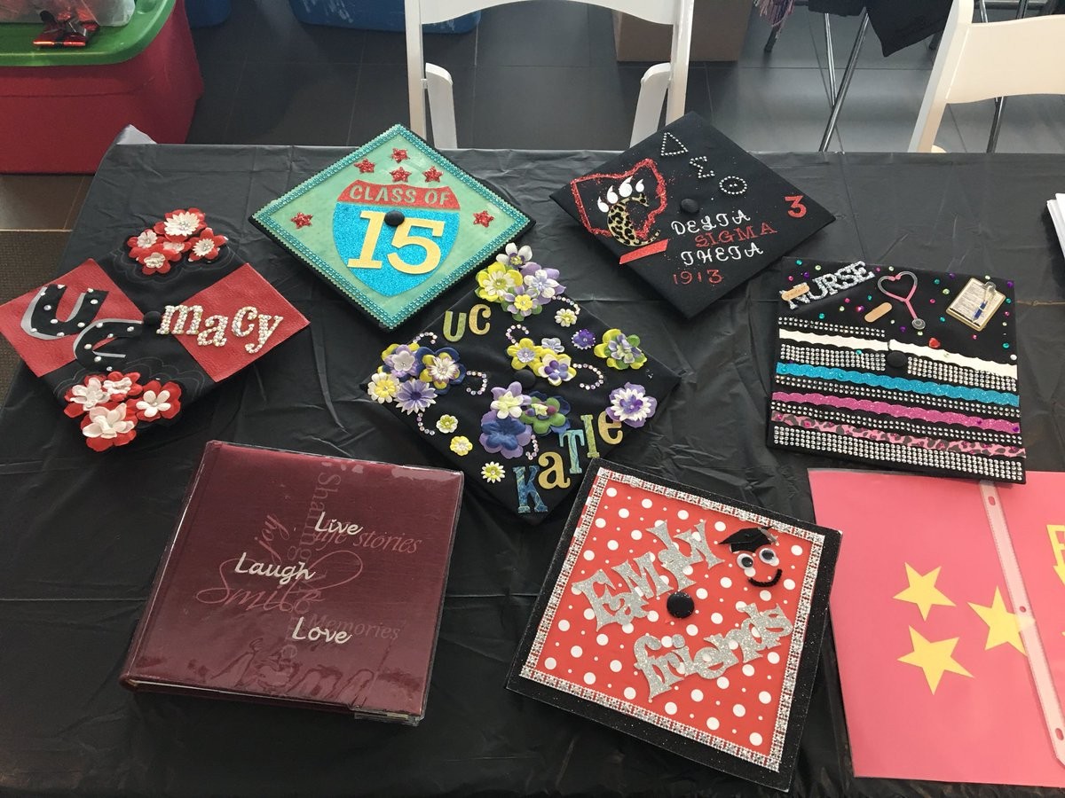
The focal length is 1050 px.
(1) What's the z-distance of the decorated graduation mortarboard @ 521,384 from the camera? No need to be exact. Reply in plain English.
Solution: The z-distance from the camera to the decorated graduation mortarboard @ 521,384 is 110 cm.
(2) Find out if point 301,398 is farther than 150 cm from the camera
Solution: no
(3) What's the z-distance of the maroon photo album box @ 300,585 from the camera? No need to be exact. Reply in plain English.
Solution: The estimated depth of the maroon photo album box @ 300,585 from the camera is 97 cm.
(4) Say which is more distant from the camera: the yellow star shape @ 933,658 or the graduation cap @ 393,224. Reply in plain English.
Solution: Comparing the graduation cap @ 393,224 and the yellow star shape @ 933,658, the more distant object is the graduation cap.
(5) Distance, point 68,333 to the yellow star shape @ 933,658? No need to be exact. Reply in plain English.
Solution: Measured point to point, point 68,333 and the yellow star shape @ 933,658 are 92 cm apart.
